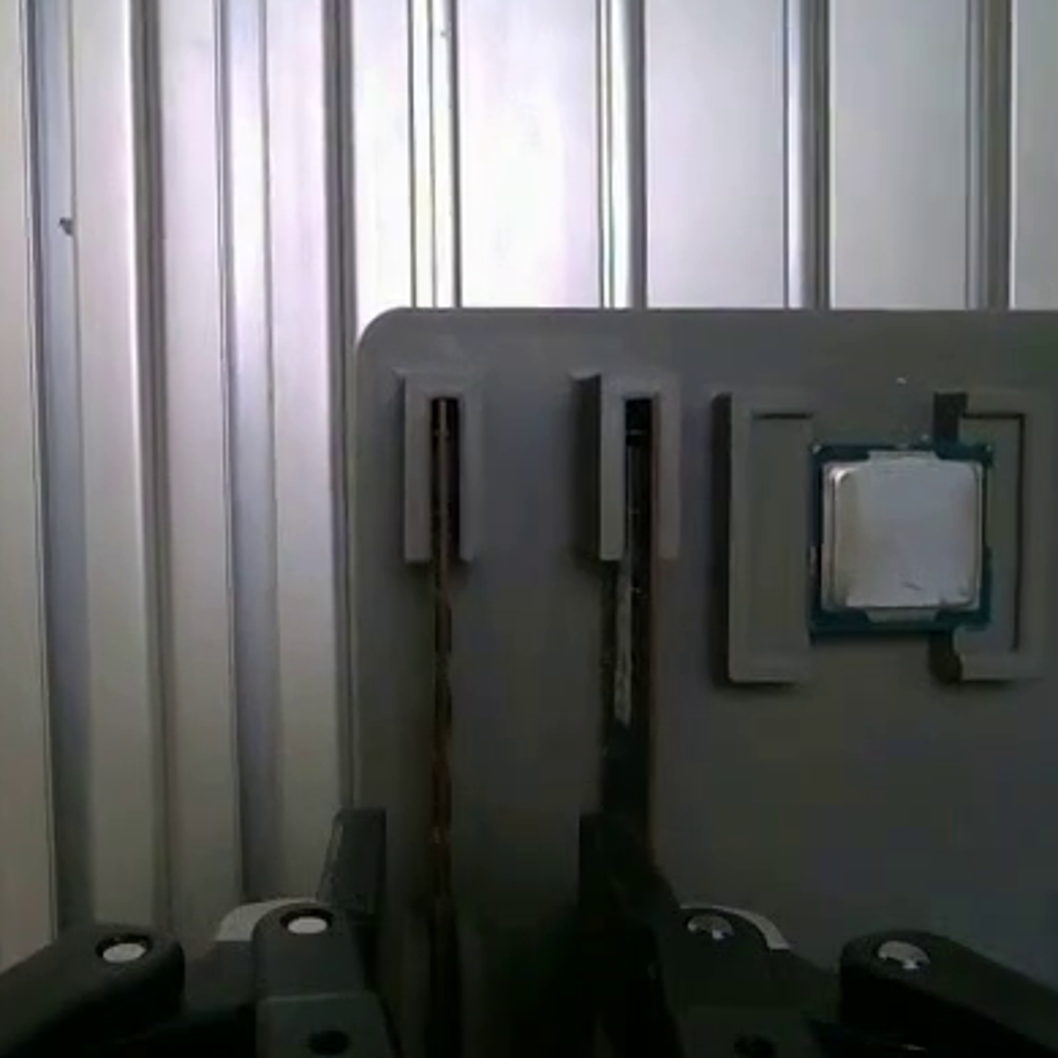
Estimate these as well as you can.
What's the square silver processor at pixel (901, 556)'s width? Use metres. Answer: Somewhere near 0.032m.
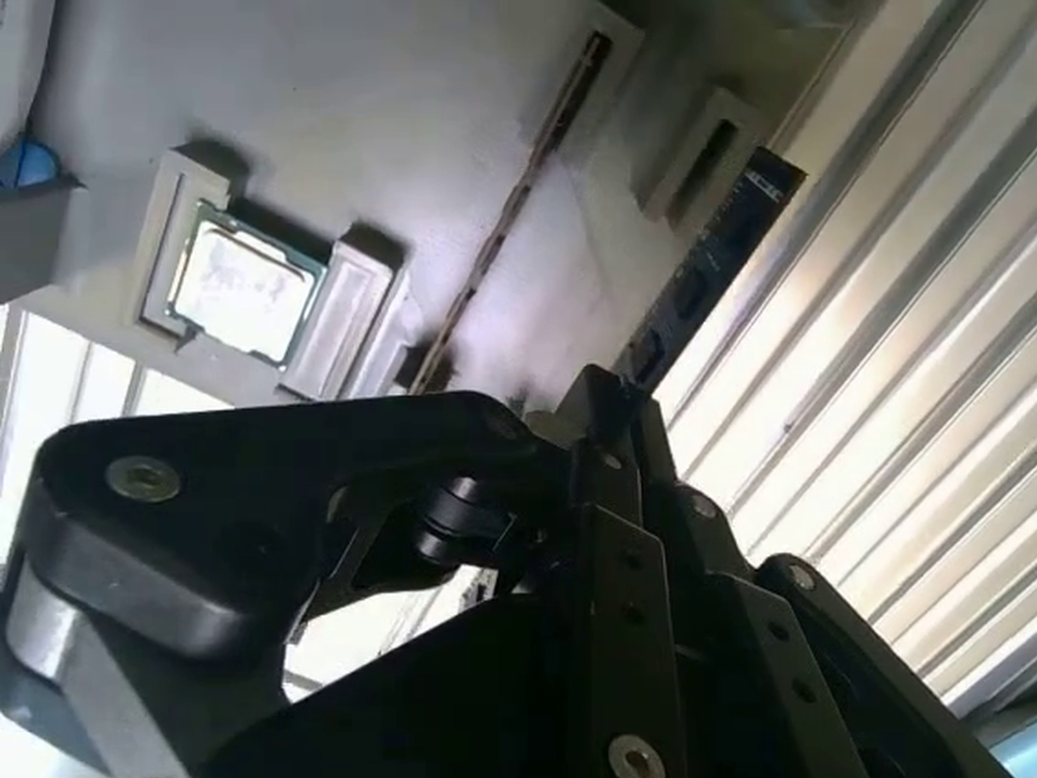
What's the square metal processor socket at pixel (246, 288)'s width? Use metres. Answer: Somewhere near 0.036m.
